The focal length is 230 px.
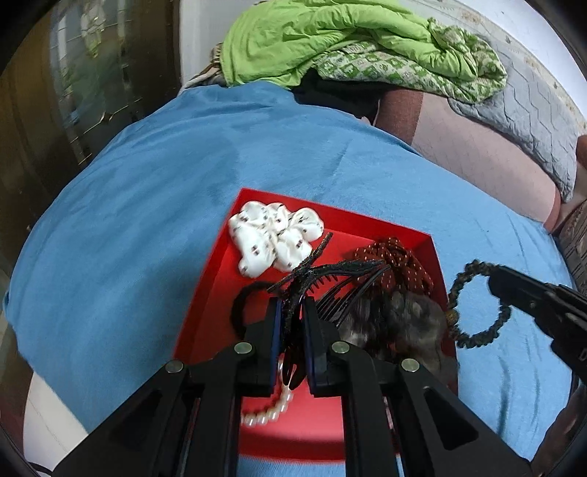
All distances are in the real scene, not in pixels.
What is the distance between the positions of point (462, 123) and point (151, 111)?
111.5cm

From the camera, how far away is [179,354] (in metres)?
0.132

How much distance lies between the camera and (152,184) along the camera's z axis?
0.881 ft

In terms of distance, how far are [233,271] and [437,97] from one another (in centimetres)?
63.8

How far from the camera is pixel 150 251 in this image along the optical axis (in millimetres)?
206

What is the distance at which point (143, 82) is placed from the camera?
22.52 inches

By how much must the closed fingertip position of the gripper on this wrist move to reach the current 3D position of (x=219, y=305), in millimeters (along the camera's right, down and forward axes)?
(-62, 17, 53)

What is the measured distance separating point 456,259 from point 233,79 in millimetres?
669

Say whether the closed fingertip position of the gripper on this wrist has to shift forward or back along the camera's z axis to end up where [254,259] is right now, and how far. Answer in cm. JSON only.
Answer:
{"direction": "forward", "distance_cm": 5.1}

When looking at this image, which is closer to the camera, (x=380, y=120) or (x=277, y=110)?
(x=277, y=110)

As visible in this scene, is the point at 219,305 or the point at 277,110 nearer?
the point at 219,305

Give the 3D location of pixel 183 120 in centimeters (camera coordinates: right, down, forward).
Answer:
(-22.5, -25.8, 37.4)

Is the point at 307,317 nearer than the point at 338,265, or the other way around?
the point at 307,317

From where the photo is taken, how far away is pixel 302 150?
1.191ft

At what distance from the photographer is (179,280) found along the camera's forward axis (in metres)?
0.193

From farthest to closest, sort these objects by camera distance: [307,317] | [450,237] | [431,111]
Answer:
[431,111]
[450,237]
[307,317]

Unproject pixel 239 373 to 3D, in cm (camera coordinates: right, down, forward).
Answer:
(-1.9, 4.5, 6.9)

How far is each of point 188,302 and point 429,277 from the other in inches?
9.43

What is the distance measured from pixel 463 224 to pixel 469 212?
0.205ft

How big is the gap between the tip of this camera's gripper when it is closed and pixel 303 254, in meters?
0.080

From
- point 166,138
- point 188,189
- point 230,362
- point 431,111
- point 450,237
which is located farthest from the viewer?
point 431,111

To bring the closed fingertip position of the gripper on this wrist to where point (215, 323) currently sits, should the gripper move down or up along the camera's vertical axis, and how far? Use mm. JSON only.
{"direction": "down", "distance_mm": 31}

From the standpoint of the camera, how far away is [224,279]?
0.199m

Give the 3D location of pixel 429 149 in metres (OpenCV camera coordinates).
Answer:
(0.366, -0.254, 0.479)

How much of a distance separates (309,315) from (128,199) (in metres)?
0.292

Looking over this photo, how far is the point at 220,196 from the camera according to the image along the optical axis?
0.870 feet

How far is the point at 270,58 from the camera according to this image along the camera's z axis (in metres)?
0.434
